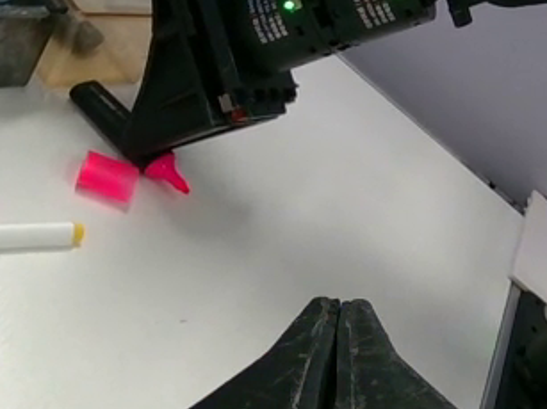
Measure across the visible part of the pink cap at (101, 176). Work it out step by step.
Actual size ≈ 3.1 cm
Edge pixels: (80, 169), (134, 187)
Size in the image = √((134 - 80)² + (187 - 169)²) = 57 px
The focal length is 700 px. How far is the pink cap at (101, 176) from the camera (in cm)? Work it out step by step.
Depth = focal length × actual size / size in the image = 700 × 3.1 / 57 = 38.1 cm
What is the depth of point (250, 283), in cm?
43.5
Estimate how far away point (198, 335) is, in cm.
38.5
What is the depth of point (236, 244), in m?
0.448
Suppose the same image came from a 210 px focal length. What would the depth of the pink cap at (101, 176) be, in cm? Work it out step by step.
Depth = focal length × actual size / size in the image = 210 × 3.1 / 57 = 11.4 cm
